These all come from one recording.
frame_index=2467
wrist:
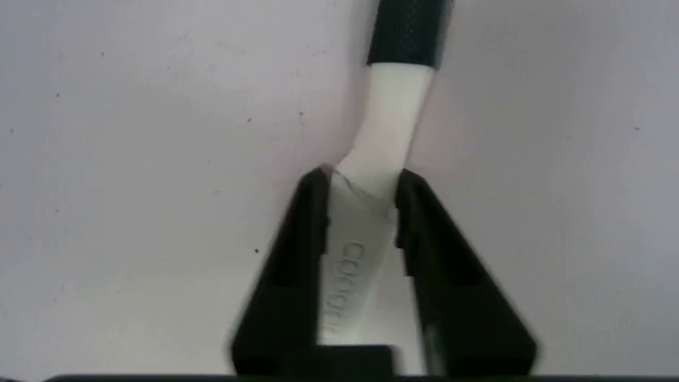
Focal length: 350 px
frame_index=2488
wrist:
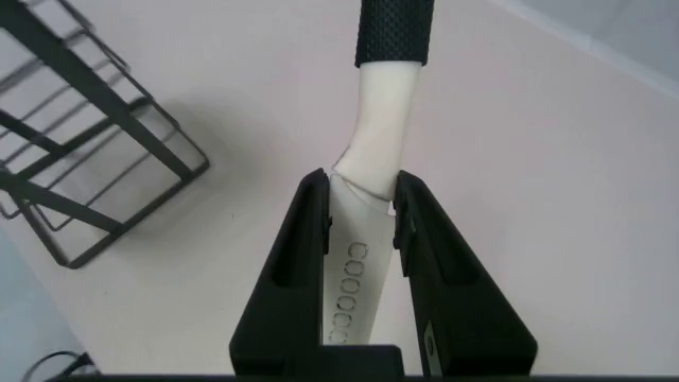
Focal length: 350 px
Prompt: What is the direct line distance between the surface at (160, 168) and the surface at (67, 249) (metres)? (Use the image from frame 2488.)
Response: approx. 0.103m

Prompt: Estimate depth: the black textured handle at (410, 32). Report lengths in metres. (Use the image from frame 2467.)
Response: approx. 0.114m

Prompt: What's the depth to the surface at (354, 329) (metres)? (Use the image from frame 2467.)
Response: approx. 0.147m

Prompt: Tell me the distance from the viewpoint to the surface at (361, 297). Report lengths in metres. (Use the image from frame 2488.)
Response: approx. 0.135m

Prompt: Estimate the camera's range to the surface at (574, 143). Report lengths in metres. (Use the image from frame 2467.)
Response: approx. 0.132m

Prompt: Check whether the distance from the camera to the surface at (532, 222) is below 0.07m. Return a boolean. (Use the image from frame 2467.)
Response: false

